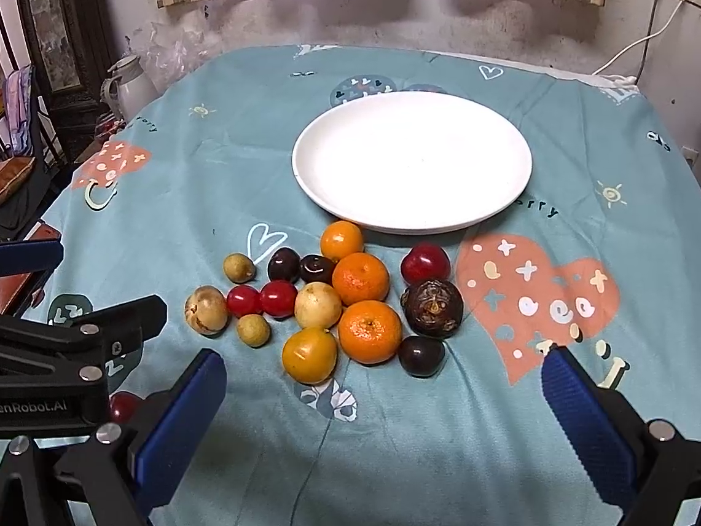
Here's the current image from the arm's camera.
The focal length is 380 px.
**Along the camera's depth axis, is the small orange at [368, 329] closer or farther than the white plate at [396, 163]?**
closer

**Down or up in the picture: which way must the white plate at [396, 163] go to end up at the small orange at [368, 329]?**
down

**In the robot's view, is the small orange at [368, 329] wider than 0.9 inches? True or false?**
true

